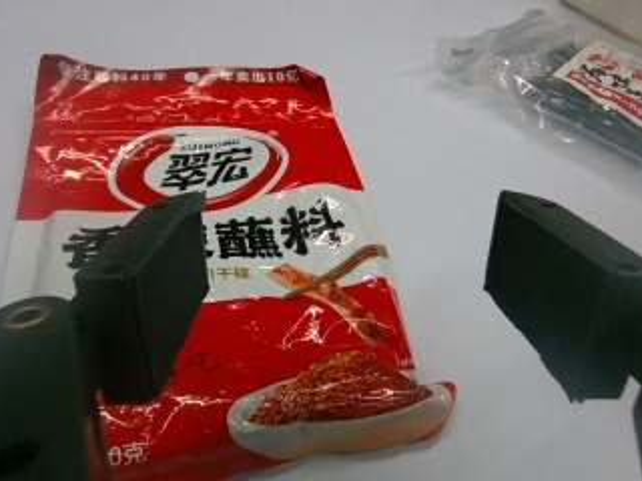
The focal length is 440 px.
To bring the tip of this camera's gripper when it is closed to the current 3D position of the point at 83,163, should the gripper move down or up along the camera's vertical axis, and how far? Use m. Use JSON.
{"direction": "up", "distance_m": 0.032}

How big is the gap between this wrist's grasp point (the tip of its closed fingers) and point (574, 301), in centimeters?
5.3

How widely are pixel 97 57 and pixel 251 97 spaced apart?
11.3 cm

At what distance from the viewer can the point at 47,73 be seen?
0.217 metres

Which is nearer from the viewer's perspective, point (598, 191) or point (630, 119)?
point (598, 191)

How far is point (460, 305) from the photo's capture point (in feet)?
0.601

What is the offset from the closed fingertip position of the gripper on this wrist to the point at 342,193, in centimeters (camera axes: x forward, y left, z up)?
(10.0, -0.5, 1.8)

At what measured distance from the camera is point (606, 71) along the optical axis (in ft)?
0.979

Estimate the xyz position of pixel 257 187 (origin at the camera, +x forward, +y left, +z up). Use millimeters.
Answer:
(206, 30, 25)

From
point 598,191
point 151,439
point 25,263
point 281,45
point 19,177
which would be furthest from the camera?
point 281,45

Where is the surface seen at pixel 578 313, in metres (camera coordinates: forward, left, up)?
(0.081, -0.048, -0.014)

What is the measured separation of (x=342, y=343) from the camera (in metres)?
0.149

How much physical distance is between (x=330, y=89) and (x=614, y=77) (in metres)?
0.194

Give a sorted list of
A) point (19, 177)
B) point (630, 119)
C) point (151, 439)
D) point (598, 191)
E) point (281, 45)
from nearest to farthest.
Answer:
point (151, 439) < point (19, 177) < point (598, 191) < point (630, 119) < point (281, 45)

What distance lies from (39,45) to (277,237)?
0.738 feet

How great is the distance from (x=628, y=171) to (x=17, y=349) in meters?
0.309

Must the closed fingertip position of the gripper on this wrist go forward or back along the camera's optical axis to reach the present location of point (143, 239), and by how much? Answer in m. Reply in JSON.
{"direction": "back", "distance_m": 0.024}

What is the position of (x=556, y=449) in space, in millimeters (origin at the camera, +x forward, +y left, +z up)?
(148, -81, -72)

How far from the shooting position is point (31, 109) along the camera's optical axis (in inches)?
9.29

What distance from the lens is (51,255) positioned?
0.165 meters

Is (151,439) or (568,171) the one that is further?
(568,171)

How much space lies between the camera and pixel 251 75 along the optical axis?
0.256m

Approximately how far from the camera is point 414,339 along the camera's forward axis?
170mm

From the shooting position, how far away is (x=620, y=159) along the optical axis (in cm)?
26.3

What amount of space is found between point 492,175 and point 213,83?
16.6cm

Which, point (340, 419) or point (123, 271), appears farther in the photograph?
point (340, 419)
